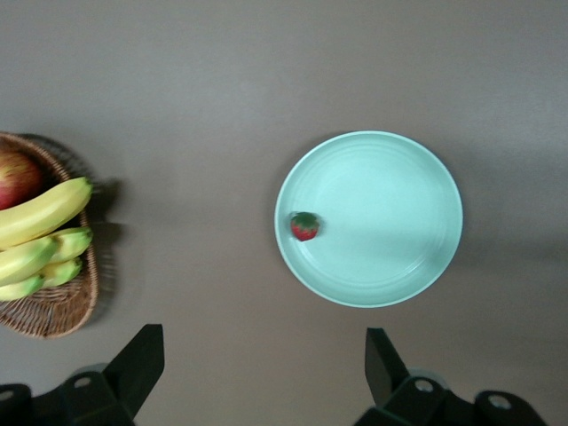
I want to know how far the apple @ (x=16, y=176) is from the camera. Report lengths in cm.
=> 38.5 cm
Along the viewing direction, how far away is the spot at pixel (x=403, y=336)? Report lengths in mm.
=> 428 mm
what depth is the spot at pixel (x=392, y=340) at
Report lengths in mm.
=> 432 mm
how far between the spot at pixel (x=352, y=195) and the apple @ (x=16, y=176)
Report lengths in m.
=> 0.381 m
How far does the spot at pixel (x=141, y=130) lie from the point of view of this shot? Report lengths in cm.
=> 41.1 cm
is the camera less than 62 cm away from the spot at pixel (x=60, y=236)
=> Yep
